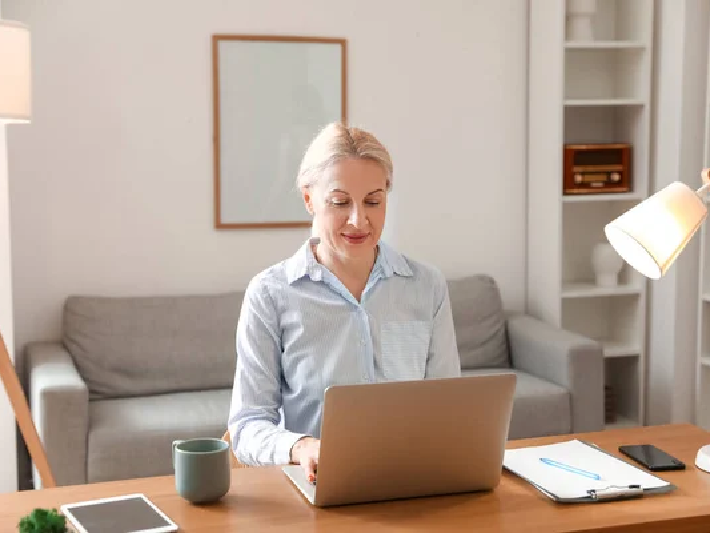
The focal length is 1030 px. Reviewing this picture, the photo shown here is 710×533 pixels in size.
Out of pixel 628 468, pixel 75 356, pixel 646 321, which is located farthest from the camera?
pixel 646 321

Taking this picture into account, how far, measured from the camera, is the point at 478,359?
4422 millimetres

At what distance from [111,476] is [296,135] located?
5.39 ft

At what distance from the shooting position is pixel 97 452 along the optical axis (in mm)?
3489

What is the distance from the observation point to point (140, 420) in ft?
11.9

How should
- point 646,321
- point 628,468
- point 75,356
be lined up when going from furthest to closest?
point 646,321, point 75,356, point 628,468

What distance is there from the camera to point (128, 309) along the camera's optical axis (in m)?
4.07

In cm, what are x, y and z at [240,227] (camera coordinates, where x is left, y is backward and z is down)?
(48, -436, -17)

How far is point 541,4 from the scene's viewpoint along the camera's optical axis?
4.58 meters

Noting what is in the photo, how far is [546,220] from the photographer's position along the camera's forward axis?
4.64 metres

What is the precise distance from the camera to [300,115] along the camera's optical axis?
4.37 m

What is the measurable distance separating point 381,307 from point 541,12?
268 cm

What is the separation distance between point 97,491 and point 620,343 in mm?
3393

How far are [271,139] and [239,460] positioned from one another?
91.6 inches

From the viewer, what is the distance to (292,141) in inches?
172

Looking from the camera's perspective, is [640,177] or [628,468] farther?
[640,177]

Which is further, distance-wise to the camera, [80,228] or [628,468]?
[80,228]

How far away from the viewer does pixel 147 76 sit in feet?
13.7

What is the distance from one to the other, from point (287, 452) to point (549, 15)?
10.0 ft

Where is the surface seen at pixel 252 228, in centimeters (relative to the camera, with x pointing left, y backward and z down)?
(43, -438, -16)

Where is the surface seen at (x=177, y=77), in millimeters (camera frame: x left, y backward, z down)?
(721, -4219, -768)

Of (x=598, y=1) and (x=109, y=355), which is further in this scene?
(x=598, y=1)

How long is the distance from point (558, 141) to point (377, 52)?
88cm
